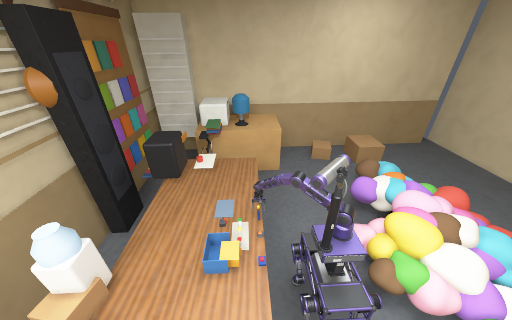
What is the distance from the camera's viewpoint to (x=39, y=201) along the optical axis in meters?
1.695

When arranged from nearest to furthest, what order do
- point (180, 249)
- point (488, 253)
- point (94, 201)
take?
point (180, 249) < point (488, 253) < point (94, 201)

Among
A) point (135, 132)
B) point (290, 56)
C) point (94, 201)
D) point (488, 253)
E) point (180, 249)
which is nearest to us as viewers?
point (180, 249)

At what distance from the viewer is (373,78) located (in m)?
3.911

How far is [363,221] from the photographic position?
2.635 m

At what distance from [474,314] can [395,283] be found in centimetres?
47.4

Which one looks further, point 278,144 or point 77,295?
point 278,144

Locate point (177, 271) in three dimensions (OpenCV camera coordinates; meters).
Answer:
(-0.499, 0.709, 1.304)

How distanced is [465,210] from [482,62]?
10.597 feet

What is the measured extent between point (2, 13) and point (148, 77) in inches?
82.17

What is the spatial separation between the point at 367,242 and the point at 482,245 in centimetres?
87.2

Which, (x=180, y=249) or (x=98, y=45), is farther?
(x=98, y=45)

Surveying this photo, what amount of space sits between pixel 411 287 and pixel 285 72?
3.469 meters

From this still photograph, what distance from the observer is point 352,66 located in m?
3.787

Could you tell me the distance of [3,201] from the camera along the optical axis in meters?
1.460

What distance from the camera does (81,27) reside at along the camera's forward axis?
2117 mm

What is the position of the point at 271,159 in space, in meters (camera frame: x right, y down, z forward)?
(0.272, -0.009, 3.597)

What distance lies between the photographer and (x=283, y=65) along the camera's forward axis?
372.5cm

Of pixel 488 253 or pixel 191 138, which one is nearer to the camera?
pixel 488 253

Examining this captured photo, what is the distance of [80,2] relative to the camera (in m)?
2.095

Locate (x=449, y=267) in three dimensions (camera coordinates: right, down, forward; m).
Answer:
(1.489, 0.827, 1.578)

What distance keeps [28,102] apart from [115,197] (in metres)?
1.123

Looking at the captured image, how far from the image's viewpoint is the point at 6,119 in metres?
1.493
